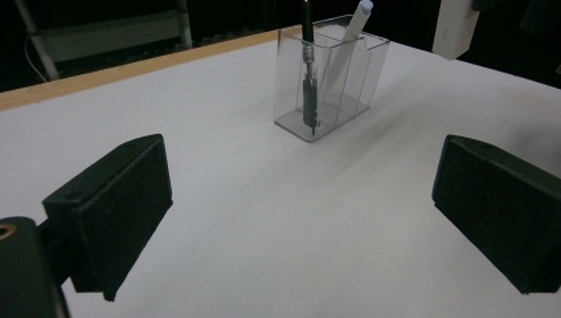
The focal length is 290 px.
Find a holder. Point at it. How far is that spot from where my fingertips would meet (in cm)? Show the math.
Where the fingertips would meet: pixel (306, 164), depth ≈ 11.2 cm
Holder: pixel (347, 61), depth ≈ 27.4 cm
Ahead = object depth - fingertip depth = 27.4 - 11.2 = 16.2 cm
Right of the fingertips ≈ 5.4 cm
Down from the fingertips ≈ -9.5 cm
Straight-line distance = sqrt(ahead^2 + right^2 + down^2) = sqrt(16.2^2 + 5.4^2 + (-9.5)^2) = 19.5 cm
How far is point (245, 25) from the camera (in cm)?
266.1
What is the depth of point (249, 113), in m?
0.350
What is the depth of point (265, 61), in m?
0.479
